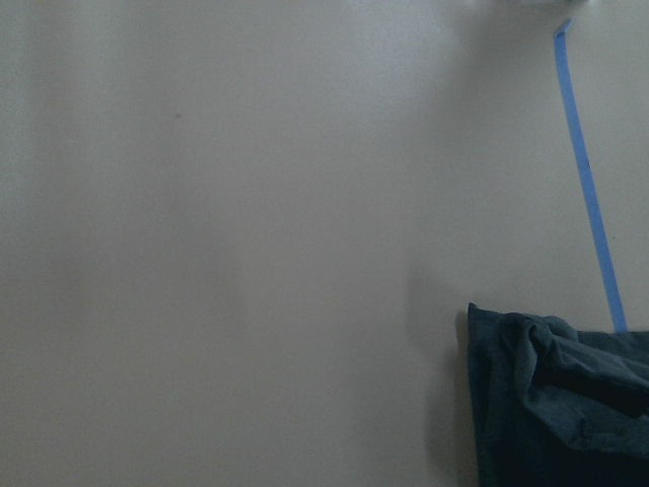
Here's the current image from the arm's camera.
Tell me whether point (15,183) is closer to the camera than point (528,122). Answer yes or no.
yes

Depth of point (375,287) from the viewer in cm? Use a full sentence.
Measured from the camera, point (375,287) is 29.7 cm away.

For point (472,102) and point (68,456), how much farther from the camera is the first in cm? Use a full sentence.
Point (472,102) is farther from the camera than point (68,456) by 8.4 cm.

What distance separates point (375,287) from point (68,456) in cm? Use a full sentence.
The real-world distance between point (375,287) and point (68,456) is approximately 19.5 cm.

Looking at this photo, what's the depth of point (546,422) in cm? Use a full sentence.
The range from the camera to point (546,422) is 27.5 cm.

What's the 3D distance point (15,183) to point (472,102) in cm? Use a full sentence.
Point (15,183) and point (472,102) are 29.8 cm apart.

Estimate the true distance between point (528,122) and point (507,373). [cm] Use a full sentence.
The direct distance between point (528,122) and point (507,373) works out to 17.9 cm.

